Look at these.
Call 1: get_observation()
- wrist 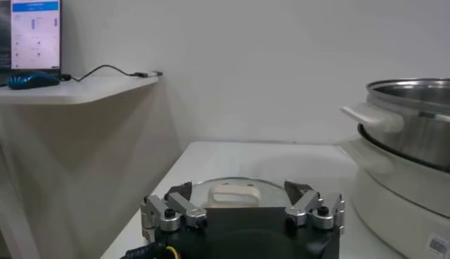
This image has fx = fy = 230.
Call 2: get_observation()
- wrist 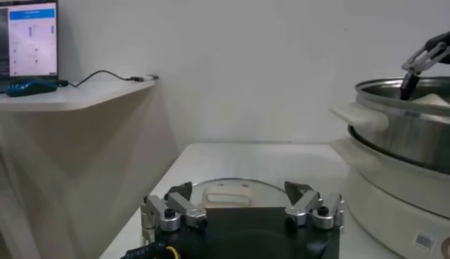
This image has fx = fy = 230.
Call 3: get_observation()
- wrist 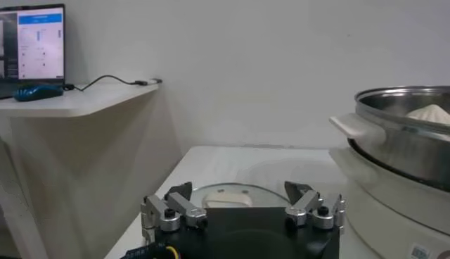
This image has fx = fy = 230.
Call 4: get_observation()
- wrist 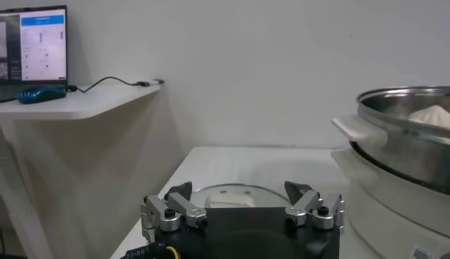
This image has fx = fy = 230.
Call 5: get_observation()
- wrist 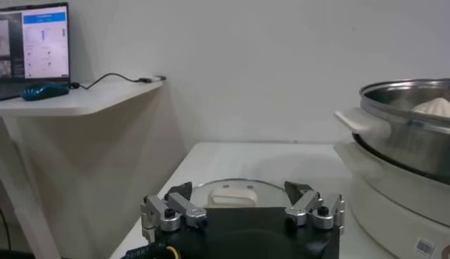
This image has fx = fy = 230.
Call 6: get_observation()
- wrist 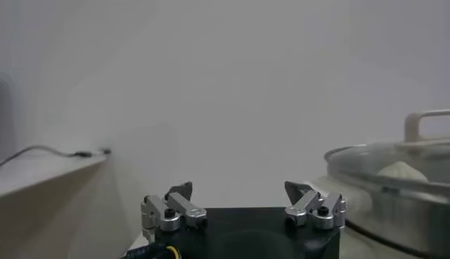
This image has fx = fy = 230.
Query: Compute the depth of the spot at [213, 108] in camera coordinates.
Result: 64.7cm
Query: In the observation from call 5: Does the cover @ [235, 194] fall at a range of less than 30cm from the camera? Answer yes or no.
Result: No
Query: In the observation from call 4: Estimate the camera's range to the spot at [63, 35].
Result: 72.8cm
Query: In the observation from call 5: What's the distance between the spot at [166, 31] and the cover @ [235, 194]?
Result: 55.3cm
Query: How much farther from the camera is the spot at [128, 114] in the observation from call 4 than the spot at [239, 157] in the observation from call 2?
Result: 15.7cm
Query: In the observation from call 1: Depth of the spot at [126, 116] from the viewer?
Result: 78.5cm
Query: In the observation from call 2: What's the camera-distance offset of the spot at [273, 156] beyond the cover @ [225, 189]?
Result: 25.9cm
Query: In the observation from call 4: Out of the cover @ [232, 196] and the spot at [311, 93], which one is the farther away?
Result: The spot at [311, 93]
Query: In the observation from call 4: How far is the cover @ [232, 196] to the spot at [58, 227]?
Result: 107.1cm
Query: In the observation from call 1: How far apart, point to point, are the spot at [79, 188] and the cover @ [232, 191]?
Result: 81.1cm
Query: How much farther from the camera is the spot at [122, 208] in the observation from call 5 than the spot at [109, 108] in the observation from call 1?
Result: 17.3cm
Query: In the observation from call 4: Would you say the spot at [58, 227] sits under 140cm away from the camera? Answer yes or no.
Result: Yes
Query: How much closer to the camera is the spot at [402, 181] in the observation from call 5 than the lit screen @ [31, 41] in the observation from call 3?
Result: 45.4cm
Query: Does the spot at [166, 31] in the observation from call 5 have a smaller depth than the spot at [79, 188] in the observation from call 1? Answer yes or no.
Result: Yes
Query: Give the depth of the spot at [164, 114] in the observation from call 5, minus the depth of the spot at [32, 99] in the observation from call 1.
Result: 36.9cm
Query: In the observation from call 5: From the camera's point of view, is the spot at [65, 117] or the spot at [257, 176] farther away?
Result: The spot at [65, 117]
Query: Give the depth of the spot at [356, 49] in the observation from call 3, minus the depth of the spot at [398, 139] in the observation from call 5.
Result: 33.5cm
